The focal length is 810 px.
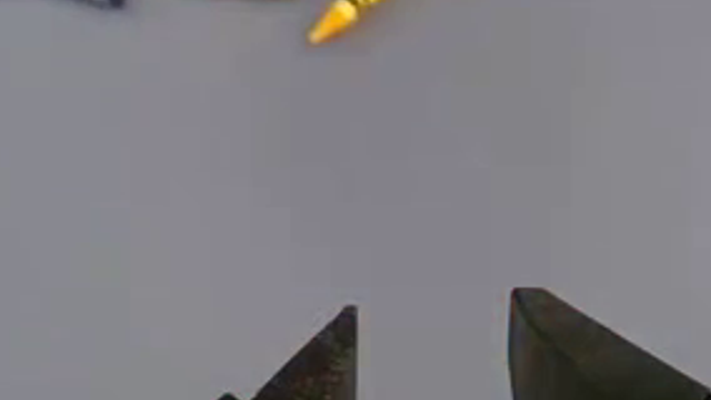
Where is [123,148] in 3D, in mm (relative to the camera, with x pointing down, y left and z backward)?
(-16, 74, -256)

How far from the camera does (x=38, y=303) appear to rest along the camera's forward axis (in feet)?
0.767

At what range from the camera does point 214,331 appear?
0.765ft

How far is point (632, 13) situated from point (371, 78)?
9.8cm

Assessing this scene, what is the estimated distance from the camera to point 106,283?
0.238 m

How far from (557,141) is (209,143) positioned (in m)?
0.113

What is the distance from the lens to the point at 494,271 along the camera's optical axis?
24.6cm

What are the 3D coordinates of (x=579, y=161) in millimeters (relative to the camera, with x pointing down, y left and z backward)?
(-13, -72, -263)

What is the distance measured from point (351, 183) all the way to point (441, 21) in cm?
7.1

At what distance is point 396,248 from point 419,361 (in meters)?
0.035

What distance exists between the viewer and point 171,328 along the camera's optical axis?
233mm

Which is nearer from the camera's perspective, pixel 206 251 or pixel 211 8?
pixel 206 251

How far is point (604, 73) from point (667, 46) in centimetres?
2.7

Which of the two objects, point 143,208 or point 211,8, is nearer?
point 143,208

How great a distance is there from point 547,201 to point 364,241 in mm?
59

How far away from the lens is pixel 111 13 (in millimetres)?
278

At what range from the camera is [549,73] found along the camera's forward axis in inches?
10.90

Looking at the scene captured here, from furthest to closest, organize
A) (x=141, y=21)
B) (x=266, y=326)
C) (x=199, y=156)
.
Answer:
(x=141, y=21) > (x=199, y=156) > (x=266, y=326)

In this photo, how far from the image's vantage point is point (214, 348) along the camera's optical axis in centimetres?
23.1

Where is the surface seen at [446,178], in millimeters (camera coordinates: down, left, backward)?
(-7, -29, -258)

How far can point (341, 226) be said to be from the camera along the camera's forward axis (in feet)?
0.818

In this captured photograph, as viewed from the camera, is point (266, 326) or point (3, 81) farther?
point (3, 81)

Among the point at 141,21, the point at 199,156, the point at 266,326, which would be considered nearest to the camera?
the point at 266,326
